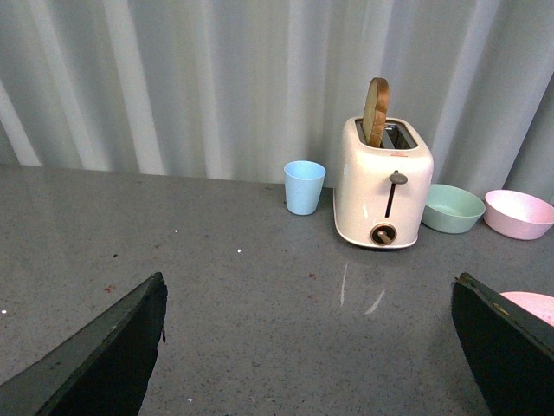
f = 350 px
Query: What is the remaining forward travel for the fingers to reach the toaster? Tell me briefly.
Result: The toaster lies ahead of the gripper tips, along the gripper axis, by 37 centimeters.
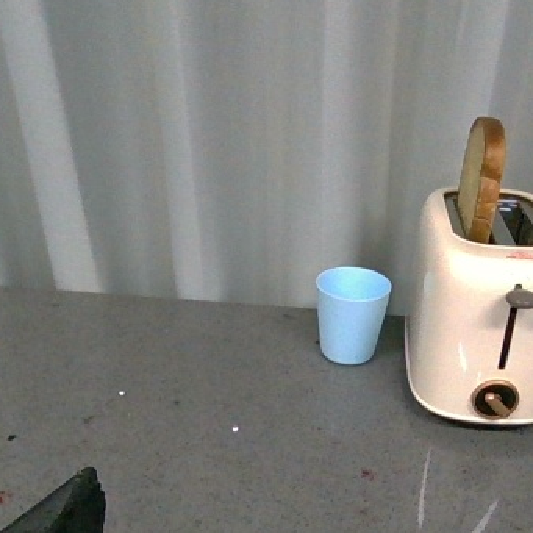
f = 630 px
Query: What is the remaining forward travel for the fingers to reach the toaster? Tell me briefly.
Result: The toaster lies ahead of the gripper tips, along the gripper axis, by 37 centimeters.
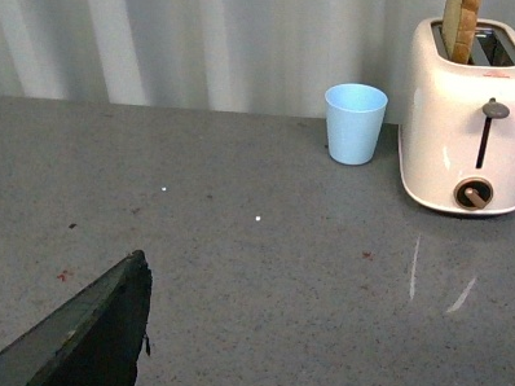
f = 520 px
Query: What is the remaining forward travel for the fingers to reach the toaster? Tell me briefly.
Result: The toaster lies ahead of the gripper tips, along the gripper axis, by 37 centimeters.
